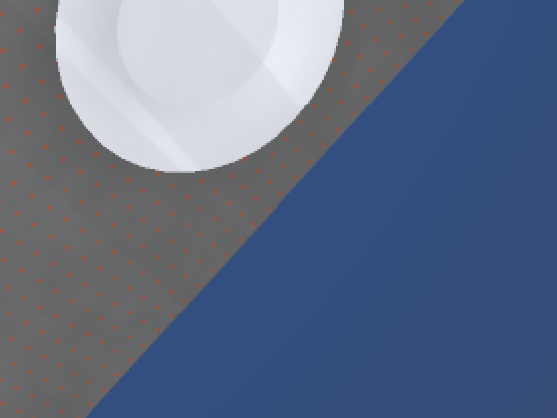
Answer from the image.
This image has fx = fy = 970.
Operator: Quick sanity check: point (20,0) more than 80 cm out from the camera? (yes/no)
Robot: no
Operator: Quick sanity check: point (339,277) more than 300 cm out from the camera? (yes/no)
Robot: no
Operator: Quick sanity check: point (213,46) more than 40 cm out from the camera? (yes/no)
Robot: yes
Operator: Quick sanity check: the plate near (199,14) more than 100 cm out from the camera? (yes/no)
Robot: no
